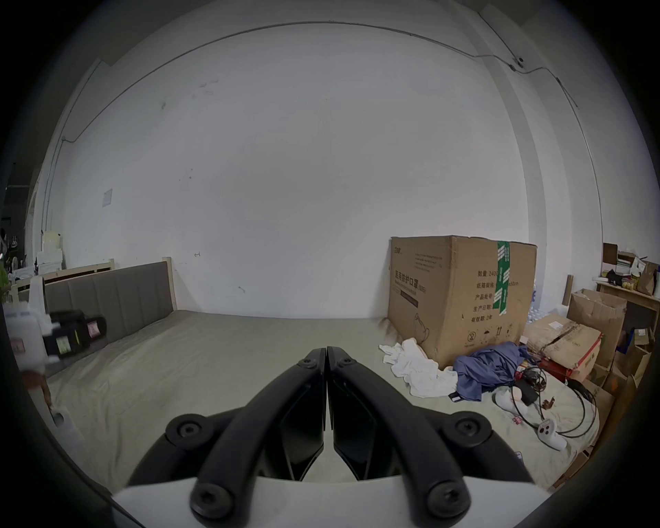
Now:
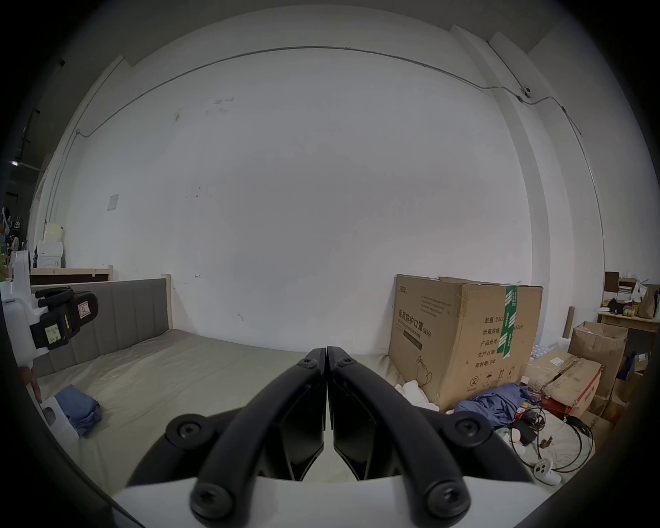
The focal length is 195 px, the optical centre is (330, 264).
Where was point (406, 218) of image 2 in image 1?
[398, 182]
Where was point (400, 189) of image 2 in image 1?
[390, 154]
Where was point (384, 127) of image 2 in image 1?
[371, 95]
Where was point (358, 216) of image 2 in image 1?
[349, 182]
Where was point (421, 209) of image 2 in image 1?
[413, 173]
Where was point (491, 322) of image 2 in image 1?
[484, 276]
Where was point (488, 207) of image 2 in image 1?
[481, 171]
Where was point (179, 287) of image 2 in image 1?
[180, 267]
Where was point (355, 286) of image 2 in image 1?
[350, 250]
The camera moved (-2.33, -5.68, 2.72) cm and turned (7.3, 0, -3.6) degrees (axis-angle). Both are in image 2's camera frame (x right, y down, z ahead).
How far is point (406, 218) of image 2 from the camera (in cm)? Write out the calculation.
In image 1: (398, 182)
Lens distortion: too large to triangulate
Depth ≈ 111.8 cm
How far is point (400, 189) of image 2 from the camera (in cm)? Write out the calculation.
In image 1: (390, 154)
Lens distortion: too large to triangulate
Depth ≈ 112.0 cm
